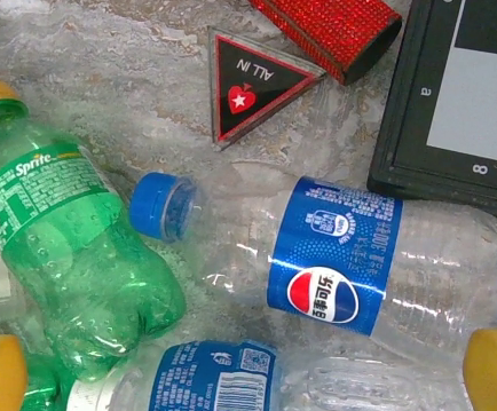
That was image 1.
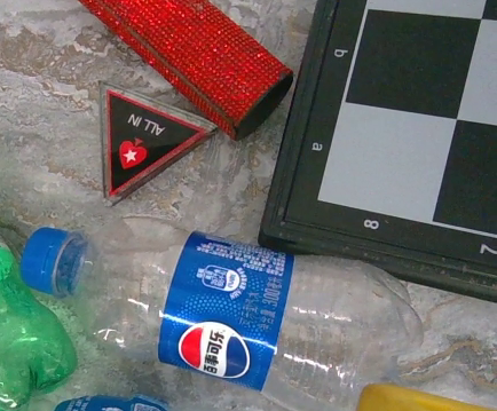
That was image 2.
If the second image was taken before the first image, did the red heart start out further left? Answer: Yes
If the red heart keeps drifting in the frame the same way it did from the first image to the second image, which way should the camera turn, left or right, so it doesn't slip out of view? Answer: Left
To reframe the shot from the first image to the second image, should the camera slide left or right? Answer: Right
